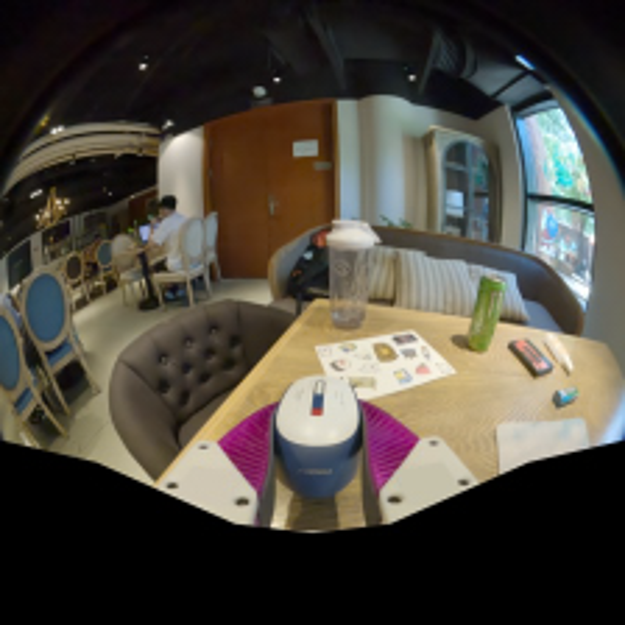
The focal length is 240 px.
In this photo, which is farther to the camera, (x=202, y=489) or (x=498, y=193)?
(x=498, y=193)

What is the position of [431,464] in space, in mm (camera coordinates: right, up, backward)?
(48, -62, -76)

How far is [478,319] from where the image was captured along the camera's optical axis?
391 mm

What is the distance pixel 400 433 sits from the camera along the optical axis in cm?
10.7

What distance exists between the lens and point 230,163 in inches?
110.11

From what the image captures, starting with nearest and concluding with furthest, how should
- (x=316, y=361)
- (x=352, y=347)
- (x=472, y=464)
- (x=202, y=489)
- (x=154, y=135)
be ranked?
(x=202, y=489), (x=472, y=464), (x=316, y=361), (x=352, y=347), (x=154, y=135)

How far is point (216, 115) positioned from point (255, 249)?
2.23 metres

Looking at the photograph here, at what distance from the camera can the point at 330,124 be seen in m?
2.39

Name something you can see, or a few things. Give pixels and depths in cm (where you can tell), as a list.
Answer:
- wooden desk (447, 392): 32.1 cm
- clear jug (352, 272)
- green bottle (486, 311): 37.3 cm
- grey chair (191, 364): 64.3 cm

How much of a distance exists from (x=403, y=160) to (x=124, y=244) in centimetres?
374.8

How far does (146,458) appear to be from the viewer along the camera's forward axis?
0.30 m

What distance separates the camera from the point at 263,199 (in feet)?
9.63

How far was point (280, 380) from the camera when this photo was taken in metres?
0.37

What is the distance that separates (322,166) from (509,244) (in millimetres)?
2365

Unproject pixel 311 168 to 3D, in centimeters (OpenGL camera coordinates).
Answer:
(-2.4, 179.0, -267.9)

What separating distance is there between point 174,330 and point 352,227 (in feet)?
1.79

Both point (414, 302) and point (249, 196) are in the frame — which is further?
point (249, 196)

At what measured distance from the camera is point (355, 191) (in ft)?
8.56
